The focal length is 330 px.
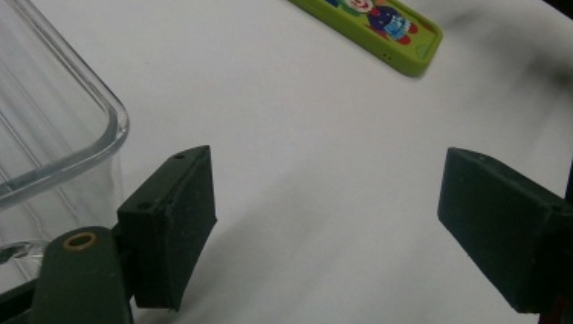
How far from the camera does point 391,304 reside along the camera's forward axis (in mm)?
139

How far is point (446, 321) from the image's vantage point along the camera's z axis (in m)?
0.14

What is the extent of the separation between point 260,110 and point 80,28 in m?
0.10

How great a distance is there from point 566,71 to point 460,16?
0.13 metres

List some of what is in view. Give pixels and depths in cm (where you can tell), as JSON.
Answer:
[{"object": "clear plastic box", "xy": [23, 124]}, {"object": "phone case", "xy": [362, 16], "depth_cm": 25.1}]

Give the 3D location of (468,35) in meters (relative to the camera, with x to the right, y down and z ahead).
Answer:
(0.175, -0.121, 0.314)

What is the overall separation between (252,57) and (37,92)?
10.9 cm

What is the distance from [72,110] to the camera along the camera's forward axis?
14.4 cm

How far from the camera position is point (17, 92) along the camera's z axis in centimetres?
14.1

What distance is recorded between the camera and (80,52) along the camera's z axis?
0.17m

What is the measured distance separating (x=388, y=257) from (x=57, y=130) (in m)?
0.15

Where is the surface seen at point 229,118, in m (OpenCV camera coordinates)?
(-0.028, -0.022, 0.169)

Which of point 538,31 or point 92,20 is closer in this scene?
point 92,20

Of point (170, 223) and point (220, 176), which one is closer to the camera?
point (170, 223)

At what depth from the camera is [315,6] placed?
245 millimetres

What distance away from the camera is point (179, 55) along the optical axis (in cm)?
18.3

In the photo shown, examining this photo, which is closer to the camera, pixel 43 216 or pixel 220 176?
pixel 43 216

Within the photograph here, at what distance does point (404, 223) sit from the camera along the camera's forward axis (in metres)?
0.17
